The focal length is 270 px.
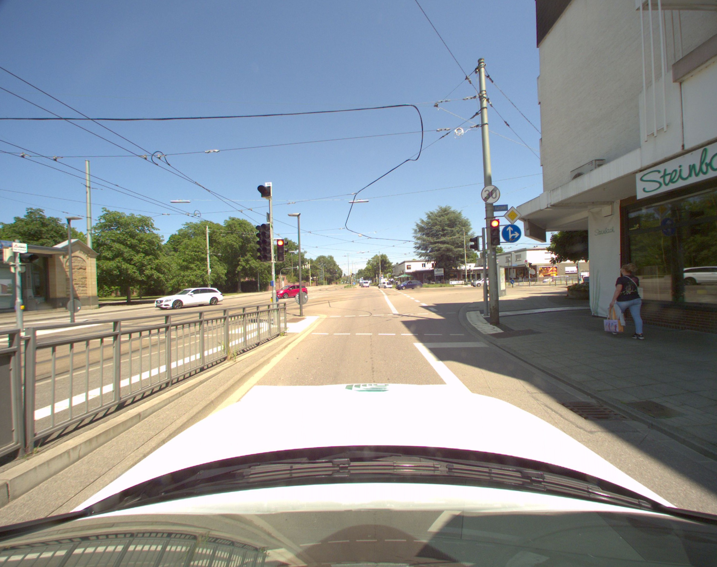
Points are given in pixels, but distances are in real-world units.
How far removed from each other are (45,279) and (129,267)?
5.19 m

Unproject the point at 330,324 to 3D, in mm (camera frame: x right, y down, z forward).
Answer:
(-1199, 1564, 9917)

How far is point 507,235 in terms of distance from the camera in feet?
27.8

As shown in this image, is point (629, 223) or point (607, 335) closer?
point (607, 335)

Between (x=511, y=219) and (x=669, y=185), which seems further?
(x=511, y=219)

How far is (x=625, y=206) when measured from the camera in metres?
7.25

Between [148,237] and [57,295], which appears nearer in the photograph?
[57,295]

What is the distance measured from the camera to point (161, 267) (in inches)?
1095

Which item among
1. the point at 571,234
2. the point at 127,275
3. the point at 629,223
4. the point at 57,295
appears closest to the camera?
the point at 629,223

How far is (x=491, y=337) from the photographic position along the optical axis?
23.2 feet

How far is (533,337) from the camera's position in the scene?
657 centimetres

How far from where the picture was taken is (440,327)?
28.7ft

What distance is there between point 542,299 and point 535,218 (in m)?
7.11

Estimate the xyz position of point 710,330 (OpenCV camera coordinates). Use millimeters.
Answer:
(7161, 997, 5534)

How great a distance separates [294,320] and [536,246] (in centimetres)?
7009

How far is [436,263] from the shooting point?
65.7 m

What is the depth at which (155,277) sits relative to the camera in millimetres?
27037

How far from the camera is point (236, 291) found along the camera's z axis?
52356 millimetres

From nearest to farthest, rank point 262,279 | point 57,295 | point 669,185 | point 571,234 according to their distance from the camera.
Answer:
1. point 669,185
2. point 571,234
3. point 57,295
4. point 262,279

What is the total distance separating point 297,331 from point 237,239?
147 ft

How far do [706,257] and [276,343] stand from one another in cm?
1010

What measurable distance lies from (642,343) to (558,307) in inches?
250

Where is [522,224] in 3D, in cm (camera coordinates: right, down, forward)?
(499, -179, 840)
